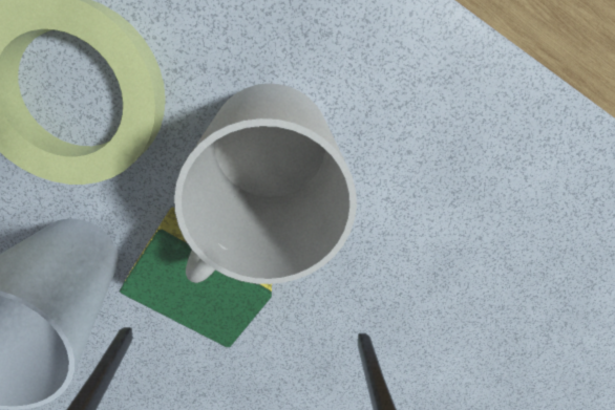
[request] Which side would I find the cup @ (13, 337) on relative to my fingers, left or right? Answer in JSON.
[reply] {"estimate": "left"}
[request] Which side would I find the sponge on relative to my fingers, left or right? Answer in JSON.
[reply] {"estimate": "left"}
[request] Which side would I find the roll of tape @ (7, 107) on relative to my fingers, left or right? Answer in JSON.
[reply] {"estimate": "left"}
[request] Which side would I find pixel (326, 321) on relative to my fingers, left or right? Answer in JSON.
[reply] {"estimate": "right"}
